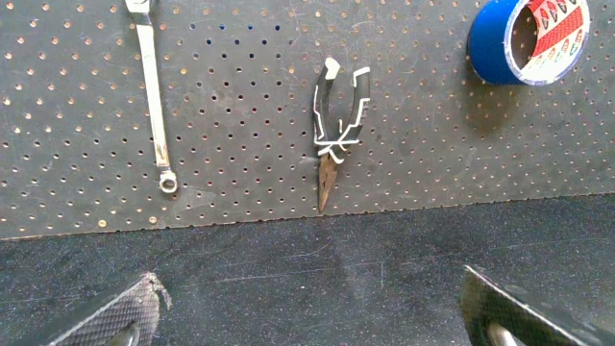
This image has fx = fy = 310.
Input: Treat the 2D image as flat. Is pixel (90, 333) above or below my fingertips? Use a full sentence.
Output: Pixel (90, 333) appears below the fingertips in the 2D image.
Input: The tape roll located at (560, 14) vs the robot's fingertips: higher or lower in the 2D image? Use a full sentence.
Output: The tape roll located at (560, 14) is higher in the 2D image.
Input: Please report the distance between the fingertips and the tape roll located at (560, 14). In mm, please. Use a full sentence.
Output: The gap between the jaw tips and the tape roll located at (560, 14) is about 372 millimetres.
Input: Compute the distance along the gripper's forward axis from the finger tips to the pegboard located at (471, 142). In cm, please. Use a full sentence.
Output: Along the tool axis, the pegboard located at (471, 142) sits beyond the tool tip by 29.4 centimetres.
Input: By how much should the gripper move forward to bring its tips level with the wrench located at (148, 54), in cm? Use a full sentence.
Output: Along where the gripper points, the separation between its tips and the wrench located at (148, 54) is 21.7 centimetres.
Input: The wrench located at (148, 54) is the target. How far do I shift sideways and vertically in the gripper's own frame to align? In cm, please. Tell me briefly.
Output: Shift 15.2 centimetres left and 4.6 centimetres up.
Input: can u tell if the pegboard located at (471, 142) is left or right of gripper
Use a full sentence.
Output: Relative to my fingers, the pegboard located at (471, 142) is on my right.
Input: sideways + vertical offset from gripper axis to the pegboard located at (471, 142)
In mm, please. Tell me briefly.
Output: Move the gripper 187 millimetres right and 60 millimetres down.
